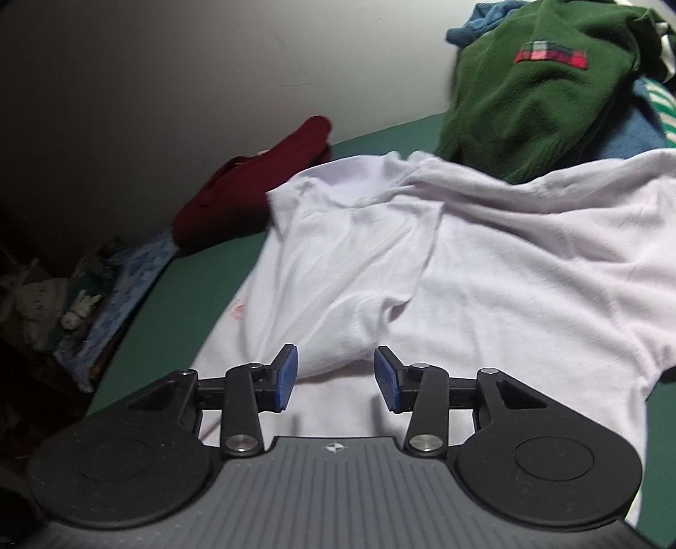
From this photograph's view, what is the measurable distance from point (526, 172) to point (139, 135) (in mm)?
784

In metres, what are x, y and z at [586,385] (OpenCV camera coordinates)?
(0.137, 0.061, 0.122)

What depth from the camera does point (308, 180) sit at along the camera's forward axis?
14.74 inches

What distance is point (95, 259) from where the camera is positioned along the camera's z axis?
660 millimetres

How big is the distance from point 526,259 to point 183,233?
1.538 ft

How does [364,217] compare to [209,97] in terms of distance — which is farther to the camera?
[209,97]

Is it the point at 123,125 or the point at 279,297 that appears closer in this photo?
the point at 279,297

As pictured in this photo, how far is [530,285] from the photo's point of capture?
18.1cm

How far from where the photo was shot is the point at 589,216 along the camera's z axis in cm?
16.7

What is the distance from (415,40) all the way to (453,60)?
0.065 meters

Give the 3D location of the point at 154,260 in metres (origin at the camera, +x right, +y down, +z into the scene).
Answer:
(-0.402, -0.029, 0.617)

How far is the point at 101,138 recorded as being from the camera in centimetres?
61.6

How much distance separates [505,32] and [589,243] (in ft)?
0.709

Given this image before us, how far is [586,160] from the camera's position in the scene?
0.177 meters

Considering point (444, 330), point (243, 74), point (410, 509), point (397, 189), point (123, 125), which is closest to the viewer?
point (410, 509)

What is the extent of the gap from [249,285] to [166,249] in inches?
17.25

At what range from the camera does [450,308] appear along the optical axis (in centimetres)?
20.2

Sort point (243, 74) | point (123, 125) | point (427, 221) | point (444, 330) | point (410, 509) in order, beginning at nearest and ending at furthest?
point (410, 509) → point (444, 330) → point (427, 221) → point (243, 74) → point (123, 125)

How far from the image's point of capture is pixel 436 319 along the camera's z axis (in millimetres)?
202

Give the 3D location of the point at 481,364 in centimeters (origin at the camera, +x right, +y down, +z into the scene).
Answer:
(8.5, 5.3, 16.4)

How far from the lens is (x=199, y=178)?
667 millimetres

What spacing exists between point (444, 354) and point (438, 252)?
9.0 cm

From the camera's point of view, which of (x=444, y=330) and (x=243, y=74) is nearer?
(x=444, y=330)
